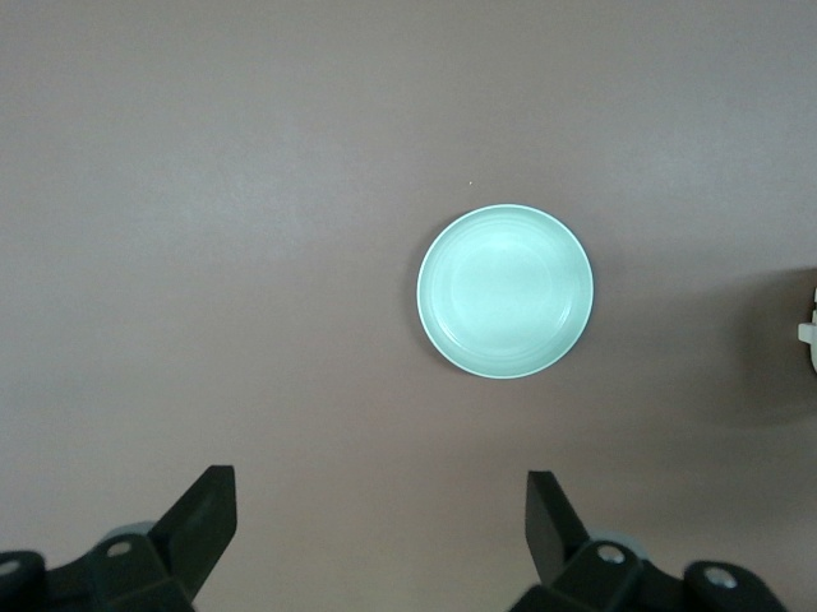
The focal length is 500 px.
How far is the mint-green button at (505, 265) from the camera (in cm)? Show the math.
True span ~ 18.5 cm
Edge pixels: (505, 204), (505, 378)
Span in the image = 378 - 204 = 174 px
Distance = focal length * true span / span in the image = 500 * 18.5 / 174 = 53.2 cm
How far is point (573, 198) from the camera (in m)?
0.52
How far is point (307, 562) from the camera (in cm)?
58.8
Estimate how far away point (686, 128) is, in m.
0.51
